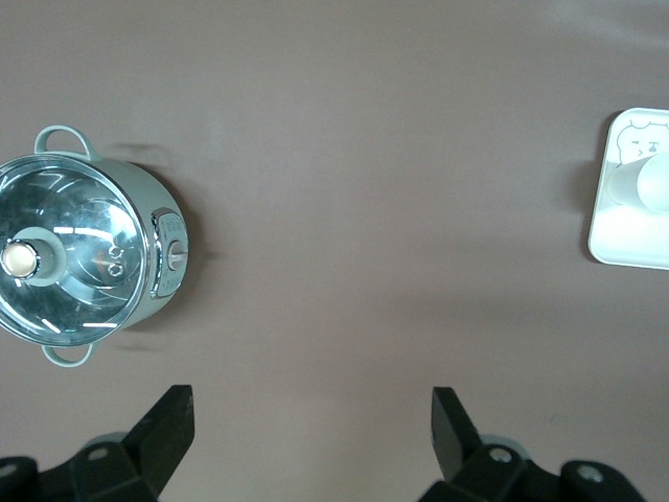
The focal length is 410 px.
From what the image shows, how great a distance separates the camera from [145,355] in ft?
2.16

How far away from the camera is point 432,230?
607 mm

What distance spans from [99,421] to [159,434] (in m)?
0.69

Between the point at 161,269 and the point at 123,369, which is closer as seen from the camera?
the point at 161,269

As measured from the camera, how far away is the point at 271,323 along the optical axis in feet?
2.10

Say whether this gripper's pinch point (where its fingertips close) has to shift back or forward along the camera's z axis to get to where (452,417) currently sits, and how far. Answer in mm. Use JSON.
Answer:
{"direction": "back", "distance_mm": 39}

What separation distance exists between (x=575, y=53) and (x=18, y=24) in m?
0.80

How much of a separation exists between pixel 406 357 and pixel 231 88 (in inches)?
19.08

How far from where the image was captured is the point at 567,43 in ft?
1.84

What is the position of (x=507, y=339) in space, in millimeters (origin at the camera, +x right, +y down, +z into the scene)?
(262, 130, 624)

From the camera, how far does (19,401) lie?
679 mm

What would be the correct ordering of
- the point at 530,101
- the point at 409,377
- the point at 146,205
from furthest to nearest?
the point at 409,377
the point at 530,101
the point at 146,205

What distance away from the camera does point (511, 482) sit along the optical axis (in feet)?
0.31

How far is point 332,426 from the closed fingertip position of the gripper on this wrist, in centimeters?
53.9

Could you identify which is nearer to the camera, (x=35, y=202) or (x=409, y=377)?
(x=35, y=202)

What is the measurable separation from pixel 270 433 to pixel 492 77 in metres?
0.65

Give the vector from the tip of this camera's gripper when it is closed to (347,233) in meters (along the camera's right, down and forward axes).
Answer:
(0.025, -0.095, 0.449)

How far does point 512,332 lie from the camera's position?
0.62 m

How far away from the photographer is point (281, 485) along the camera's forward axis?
0.68 m

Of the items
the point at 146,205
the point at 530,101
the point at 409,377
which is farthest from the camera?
the point at 409,377

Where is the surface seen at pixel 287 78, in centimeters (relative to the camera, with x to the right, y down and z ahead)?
(-7.2, -25.6, 58.6)

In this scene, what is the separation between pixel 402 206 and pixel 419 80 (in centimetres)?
18.1

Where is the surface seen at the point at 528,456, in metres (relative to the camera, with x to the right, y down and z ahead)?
(0.308, 0.324, 0.648)

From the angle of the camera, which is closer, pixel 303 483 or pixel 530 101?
pixel 530 101

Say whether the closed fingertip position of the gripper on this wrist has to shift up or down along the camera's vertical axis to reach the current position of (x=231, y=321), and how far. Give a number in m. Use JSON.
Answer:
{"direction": "down", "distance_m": 0.042}

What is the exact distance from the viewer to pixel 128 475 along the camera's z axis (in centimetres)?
9.2

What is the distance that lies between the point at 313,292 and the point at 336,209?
0.433 ft
